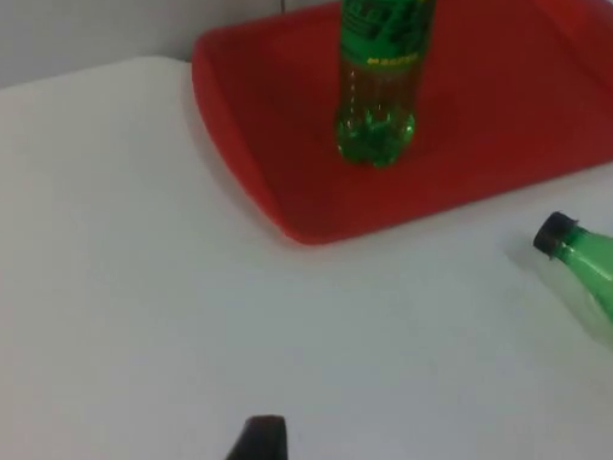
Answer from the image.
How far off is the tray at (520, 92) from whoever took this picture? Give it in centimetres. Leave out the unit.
64.4
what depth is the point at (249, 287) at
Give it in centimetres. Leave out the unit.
51.2
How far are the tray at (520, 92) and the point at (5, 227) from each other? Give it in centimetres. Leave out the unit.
43.1
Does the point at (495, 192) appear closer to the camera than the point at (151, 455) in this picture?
no
